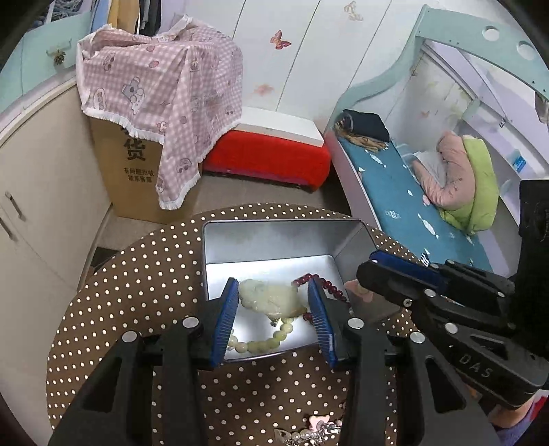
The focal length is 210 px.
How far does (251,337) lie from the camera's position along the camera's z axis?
0.165 metres

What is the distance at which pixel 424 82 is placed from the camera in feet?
3.261

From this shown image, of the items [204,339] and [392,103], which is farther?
[392,103]

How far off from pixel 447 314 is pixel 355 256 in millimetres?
128

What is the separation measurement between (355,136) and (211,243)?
1290mm

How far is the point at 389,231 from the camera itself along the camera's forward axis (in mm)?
779

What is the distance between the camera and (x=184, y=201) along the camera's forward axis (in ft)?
3.261

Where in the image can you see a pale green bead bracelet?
(260, 343)

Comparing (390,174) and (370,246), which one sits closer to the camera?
(370,246)

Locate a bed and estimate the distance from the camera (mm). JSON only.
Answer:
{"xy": [395, 191], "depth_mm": 987}

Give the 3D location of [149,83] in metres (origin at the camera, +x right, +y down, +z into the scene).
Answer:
(-0.372, -0.433, 0.433)

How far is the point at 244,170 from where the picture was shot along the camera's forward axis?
1254 millimetres

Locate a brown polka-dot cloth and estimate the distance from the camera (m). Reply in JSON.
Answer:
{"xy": [137, 291], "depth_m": 0.158}

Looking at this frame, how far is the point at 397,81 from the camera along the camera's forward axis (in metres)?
1.026

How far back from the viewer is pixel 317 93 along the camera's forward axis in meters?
1.190

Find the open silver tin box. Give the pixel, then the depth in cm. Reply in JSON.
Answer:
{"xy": [285, 224], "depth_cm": 16.5}

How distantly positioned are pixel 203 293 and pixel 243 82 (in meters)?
1.363

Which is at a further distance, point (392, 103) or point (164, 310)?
point (392, 103)

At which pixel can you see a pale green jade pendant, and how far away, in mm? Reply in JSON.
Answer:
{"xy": [267, 298], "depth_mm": 115}

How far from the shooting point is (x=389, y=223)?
0.805 meters

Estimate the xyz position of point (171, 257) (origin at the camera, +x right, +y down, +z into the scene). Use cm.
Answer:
(-10.2, 2.7, 19.0)

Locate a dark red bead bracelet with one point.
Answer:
[332, 290]

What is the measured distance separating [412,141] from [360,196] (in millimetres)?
1085
